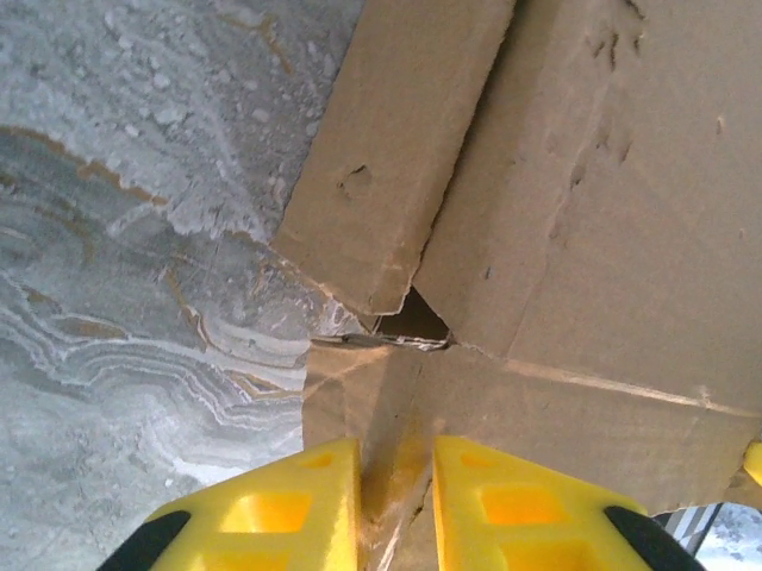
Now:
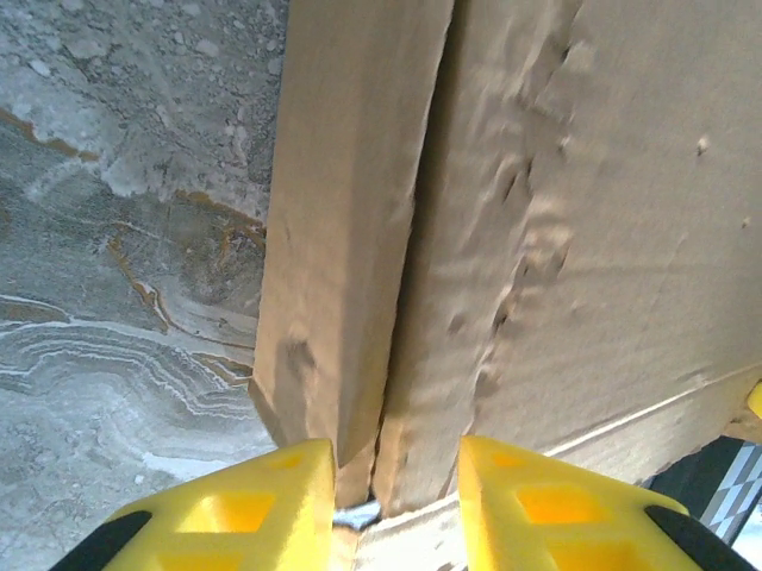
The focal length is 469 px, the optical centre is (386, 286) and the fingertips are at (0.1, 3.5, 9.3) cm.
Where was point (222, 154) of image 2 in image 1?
[263, 200]
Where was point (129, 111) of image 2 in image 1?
[194, 165]
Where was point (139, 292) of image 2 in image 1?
[187, 315]
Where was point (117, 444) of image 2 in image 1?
[153, 449]
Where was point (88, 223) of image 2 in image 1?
[152, 255]
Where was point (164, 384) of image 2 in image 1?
[199, 397]
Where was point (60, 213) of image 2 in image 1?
[131, 247]
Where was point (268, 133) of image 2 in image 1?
[300, 183]
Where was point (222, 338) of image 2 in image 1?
[250, 357]
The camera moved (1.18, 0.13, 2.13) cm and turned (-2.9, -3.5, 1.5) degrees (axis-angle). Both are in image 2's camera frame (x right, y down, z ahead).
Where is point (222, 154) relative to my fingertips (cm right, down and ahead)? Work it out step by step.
In image 1: (263, 200)
Lens distortion: small
Corrected for the turn = (263, 200) rotated by (2.9, 3.5, -1.5) degrees = (290, 179)
Shift in x = 290 - 222 = 68 px
Pixels from centre = 290 - 386 = -96 px
Depth = (focal length * move right - pixels from centre * move ahead) / shift = (469 * 1.18 - (-96) * 2.13) / 68 = (553.42 - (-204.48)) / 68 = 757.9 / 68 = 11.1 cm
Right of the camera = (x - centre x) * depth / focal length = (222 - 386) * 11.1 / 469 = -3.9 cm
Down from the camera = (y - centre y) * depth / focal length = (154 - 286) * 11.1 / 469 = -3.1 cm
Offset = (right, down, depth) - fingertips = (-3.9, -3.1, 11.1) - (0.1, 3.5, 9.3) = (-4.0, -6.6, 1.8) cm
Between the fingers? no
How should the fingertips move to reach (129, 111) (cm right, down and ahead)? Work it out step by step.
In image 1: (194, 165)
Lens distortion: small
Corrected for the turn = (194, 165) rotated by (2.9, 3.5, -1.5) degrees = (221, 147)
Shift in x = 221 - 129 = 92 px
Pixels from centre = 221 - 386 = -165 px
Depth = (focal length * move right - pixels from centre * move ahead) / shift = (469 * 1.18 - (-165) * 2.13) / 92 = (553.42 - (-351.45)) / 92 = 904.87 / 92 = 9.8 cm
Right of the camera = (x - centre x) * depth / focal length = (129 - 386) * 9.8 / 469 = -5.4 cm
Down from the camera = (y - centre y) * depth / focal length = (111 - 286) * 9.8 / 469 = -3.7 cm
Offset = (right, down, depth) - fingertips = (-5.4, -3.7, 9.8) - (0.1, 3.5, 9.3) = (-5.5, -7.2, 0.5) cm
Between the fingers? no
